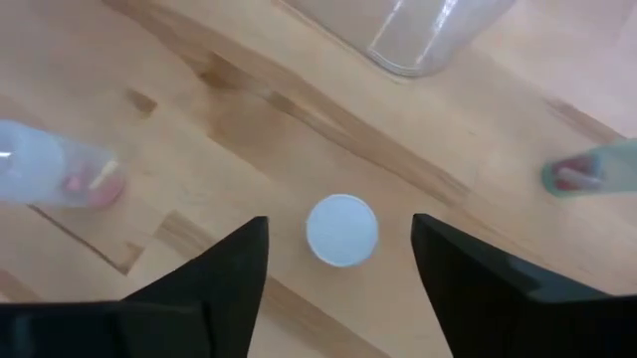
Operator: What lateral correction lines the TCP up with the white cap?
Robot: With respect to the gripper tips, the lateral displacement of the white cap is 2 mm left.
